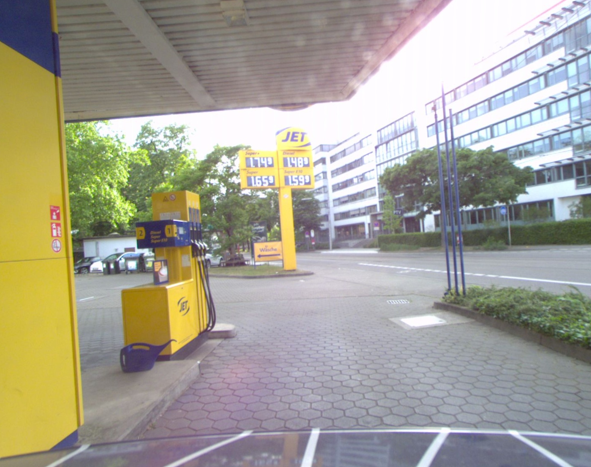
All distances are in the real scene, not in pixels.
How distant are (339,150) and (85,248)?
5442 centimetres

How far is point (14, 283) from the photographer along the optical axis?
241cm

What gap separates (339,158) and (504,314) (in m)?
75.2

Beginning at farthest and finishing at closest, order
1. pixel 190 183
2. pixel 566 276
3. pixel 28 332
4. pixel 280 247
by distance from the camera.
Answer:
1. pixel 190 183
2. pixel 280 247
3. pixel 566 276
4. pixel 28 332

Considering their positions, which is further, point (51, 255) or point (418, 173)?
point (418, 173)

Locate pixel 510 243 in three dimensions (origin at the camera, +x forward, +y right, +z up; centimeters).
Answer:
(3197, 1857, -82)

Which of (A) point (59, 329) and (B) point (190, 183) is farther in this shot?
(B) point (190, 183)

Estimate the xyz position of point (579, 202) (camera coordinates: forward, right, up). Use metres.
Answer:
(34.45, 26.74, 2.86)

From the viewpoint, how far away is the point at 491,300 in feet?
24.2

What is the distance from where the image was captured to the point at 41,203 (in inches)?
106

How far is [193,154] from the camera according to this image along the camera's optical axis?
6381cm

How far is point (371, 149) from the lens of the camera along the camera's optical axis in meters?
67.2

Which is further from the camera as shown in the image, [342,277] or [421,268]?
[421,268]

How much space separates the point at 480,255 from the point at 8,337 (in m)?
27.0

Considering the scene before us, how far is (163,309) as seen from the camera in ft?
15.5

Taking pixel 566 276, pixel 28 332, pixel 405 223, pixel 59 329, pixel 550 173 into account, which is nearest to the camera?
pixel 28 332

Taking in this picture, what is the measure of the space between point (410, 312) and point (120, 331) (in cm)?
617

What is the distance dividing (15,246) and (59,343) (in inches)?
29.4

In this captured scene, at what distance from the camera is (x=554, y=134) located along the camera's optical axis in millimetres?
35539

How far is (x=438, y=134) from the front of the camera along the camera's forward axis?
27.5ft

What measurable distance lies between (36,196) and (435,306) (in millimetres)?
8460

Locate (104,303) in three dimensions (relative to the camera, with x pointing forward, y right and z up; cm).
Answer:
(1429, -682, -253)

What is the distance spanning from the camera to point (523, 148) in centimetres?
3886
